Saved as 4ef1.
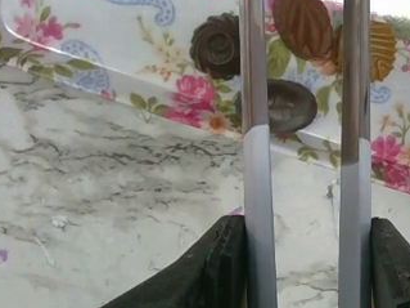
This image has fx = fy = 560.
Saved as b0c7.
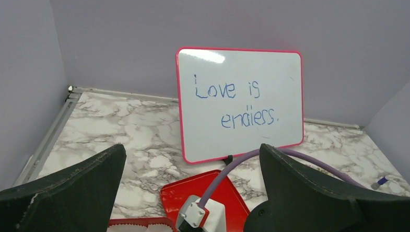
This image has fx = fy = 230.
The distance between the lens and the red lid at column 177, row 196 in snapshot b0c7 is 0.526 m.
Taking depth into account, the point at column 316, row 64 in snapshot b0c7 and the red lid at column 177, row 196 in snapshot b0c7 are 0.621 m apart.
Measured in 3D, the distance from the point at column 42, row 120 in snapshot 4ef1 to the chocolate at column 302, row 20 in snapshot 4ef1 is 0.130 m.
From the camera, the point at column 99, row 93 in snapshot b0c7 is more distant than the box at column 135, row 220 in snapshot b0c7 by 0.301 m.
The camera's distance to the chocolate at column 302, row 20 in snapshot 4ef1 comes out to 0.241 m.
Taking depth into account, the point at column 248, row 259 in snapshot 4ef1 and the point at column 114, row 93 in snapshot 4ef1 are 0.149 m apart.
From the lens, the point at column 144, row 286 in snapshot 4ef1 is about 0.102 m away.
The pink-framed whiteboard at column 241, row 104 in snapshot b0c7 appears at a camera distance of 0.640 m.
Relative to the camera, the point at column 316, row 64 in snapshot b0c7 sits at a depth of 0.769 m.
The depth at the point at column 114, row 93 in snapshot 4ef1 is 0.259 m.
